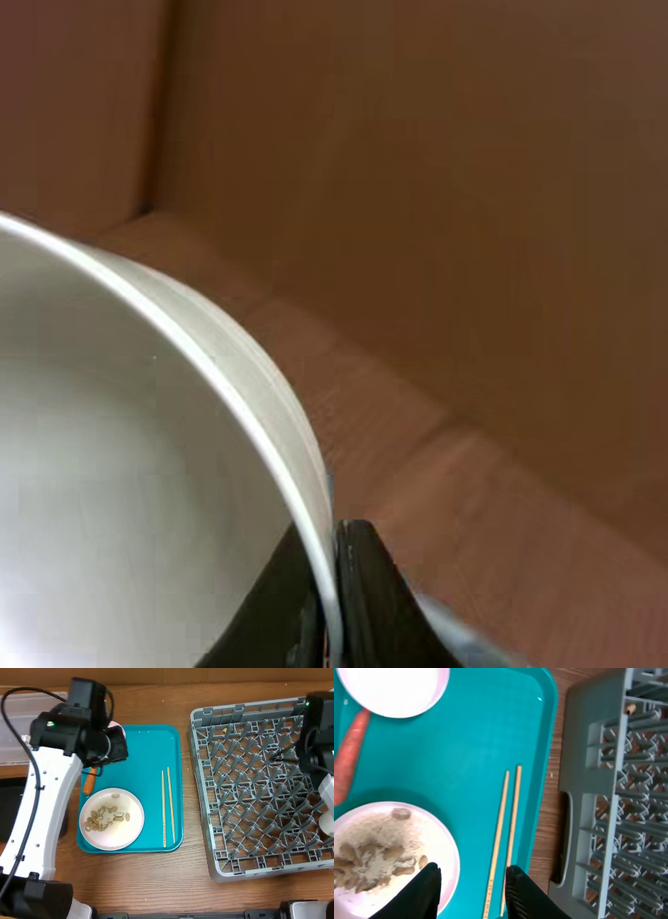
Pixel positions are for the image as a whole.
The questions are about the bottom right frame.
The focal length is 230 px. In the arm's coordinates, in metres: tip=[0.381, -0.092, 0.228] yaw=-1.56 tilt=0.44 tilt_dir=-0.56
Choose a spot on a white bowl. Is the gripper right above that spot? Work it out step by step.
White bowl: at (393, 688)
Where the gripper would land: (431, 803)
Error right in the image ≈ -0.047 m
Error up in the image ≈ 0.148 m
Image right, in the arm's axes = (cos(yaw), sin(yaw)) = (cos(-1.56), sin(-1.56)) = (0.011, -1.000)
Image up, in the arm's axes = (-sin(yaw), cos(yaw)) = (1.000, 0.011)
Move = error right × image right + error up × image up = -0.047 × (0.011, -1.000) + 0.148 × (1.000, 0.011) = (0.147, 0.049) m
Goal = tip + move = (0.381, -0.092) + (0.147, 0.049) = (0.528, -0.043) m
Length of the move = √(0.147² + 0.049²) = 0.155 m
Lined up (within 0.02 m)? 0.155 ≥ 0.02, so no
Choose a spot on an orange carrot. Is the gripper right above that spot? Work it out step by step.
Orange carrot: at (344, 759)
Where the gripper would land: (431, 803)
Error right in the image ≈ -0.103 m
Error up in the image ≈ 0.059 m
Image right, in the arm's axes = (cos(yaw), sin(yaw)) = (cos(-1.56), sin(-1.56)) = (0.011, -1.000)
Image up, in the arm's axes = (-sin(yaw), cos(yaw)) = (1.000, 0.011)
Move = error right × image right + error up × image up = -0.103 × (0.011, -1.000) + 0.059 × (1.000, 0.011) = (0.058, 0.104) m
Goal = tip + move = (0.381, -0.092) + (0.058, 0.104) = (0.439, 0.012) m
Length of the move = √(0.058² + 0.104²) = 0.119 m
Lined up (within 0.02 m)? 0.119 ≥ 0.02, so no
